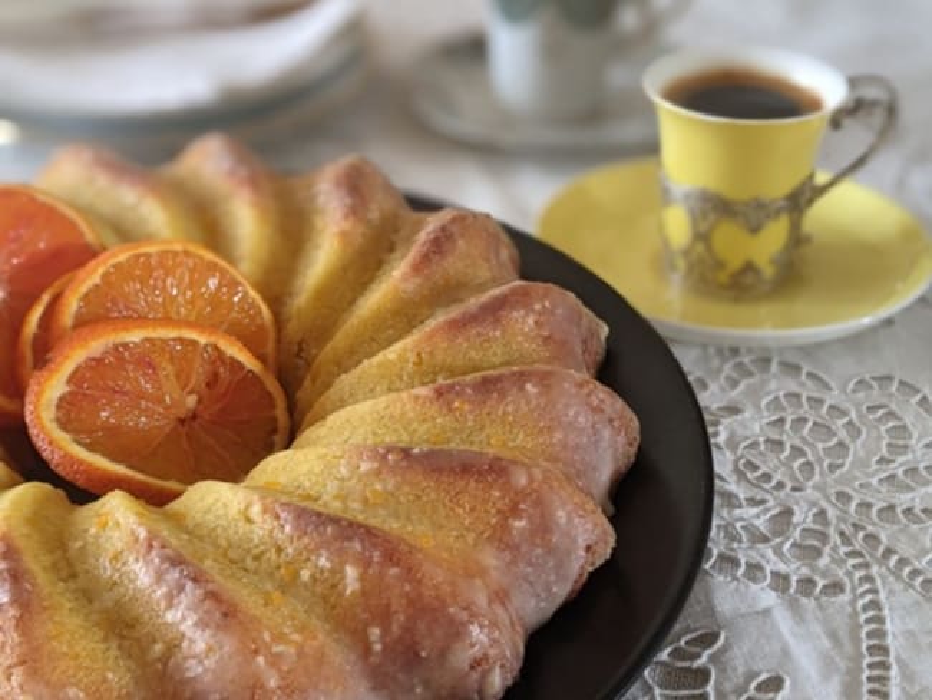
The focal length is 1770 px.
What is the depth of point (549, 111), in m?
0.592
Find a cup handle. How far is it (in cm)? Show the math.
Location: (859, 106)
Edge pixels: (810, 202), (882, 76)
Apparent span = sqrt((882 - 810)^2 + (202 - 76)^2) = 145 px
Physical span ≈ 4.2 cm
Distance from the camera = focal length * physical span / apparent span = 1770 * 4.2 / 145 = 51.3 cm
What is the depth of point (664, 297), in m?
0.512
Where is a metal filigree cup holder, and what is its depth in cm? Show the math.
Location: (760, 224)
Edge pixels: (674, 281), (895, 98)
Apparent span = sqrt((895 - 674)^2 + (281 - 98)^2) = 287 px
Physical span ≈ 8.3 cm
Distance from the camera = focal length * physical span / apparent span = 1770 * 8.3 / 287 = 51.2 cm
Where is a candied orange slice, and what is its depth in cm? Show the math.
Location: (152, 409)
Edge pixels: (26, 406), (284, 409)
Apparent span = sqrt((284 - 26)^2 + (409 - 406)^2) = 258 px
Physical span ≈ 6.0 cm
Distance from the camera = focal length * physical span / apparent span = 1770 * 6.0 / 258 = 41.2 cm
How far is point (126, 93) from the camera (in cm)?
56.5
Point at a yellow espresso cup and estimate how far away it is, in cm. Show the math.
Location: (747, 157)
Edge pixels: (693, 286), (796, 53)
Apparent span = sqrt((796 - 693)^2 + (286 - 53)^2) = 255 px
Physical span ≈ 7.3 cm
Distance from the camera = focal length * physical span / apparent span = 1770 * 7.3 / 255 = 50.7 cm
